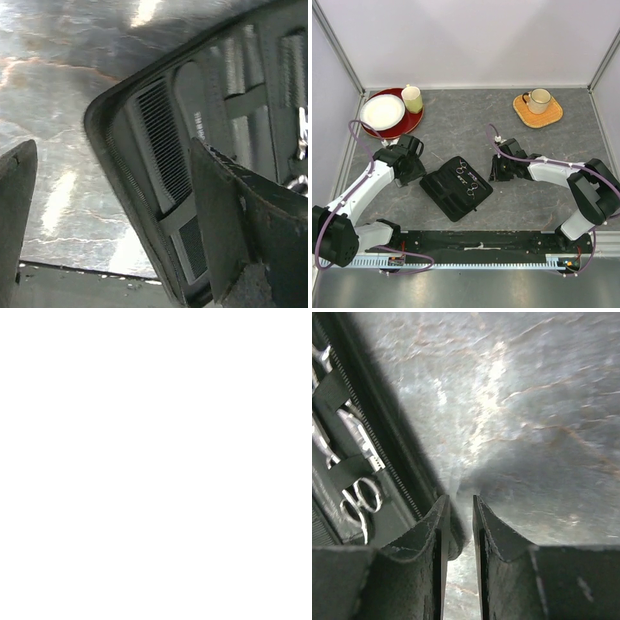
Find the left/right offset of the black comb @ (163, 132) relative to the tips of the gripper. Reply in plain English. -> Compared with the fingertips, the black comb @ (163, 132) sits off to the side by 1.2 inches right.
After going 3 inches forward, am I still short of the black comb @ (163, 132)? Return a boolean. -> false
